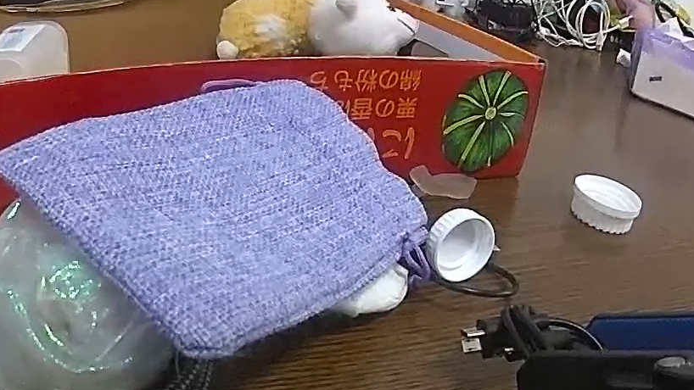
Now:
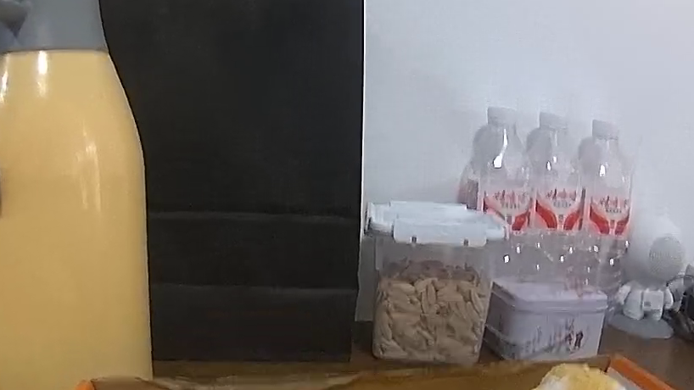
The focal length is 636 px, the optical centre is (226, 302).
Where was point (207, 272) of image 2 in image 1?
out of view
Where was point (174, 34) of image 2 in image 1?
out of view
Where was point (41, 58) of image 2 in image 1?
out of view
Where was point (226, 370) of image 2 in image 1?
hidden
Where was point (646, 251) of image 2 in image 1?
out of view
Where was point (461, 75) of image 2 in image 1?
out of view
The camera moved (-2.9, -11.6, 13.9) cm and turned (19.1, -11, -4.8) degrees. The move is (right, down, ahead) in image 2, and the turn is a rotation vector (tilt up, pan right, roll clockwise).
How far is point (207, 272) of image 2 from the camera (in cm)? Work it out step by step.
Match in image 1: out of view, so can't triangulate
Depth by eye ≈ 52.8 cm
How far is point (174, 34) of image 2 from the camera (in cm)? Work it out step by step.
Match in image 1: out of view, so can't triangulate
Depth by eye ≈ 48.3 cm
